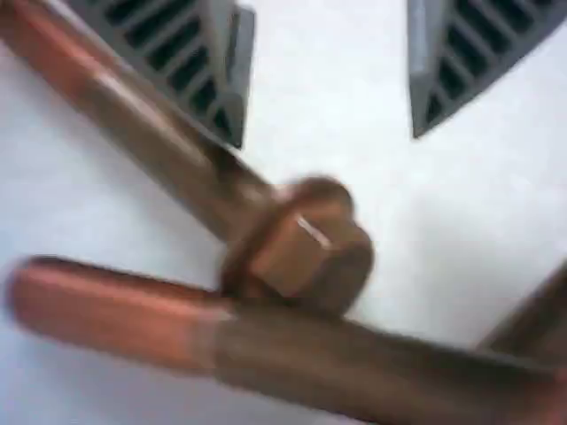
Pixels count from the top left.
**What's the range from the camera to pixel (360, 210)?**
It's roughly 13.9 cm from the lens.

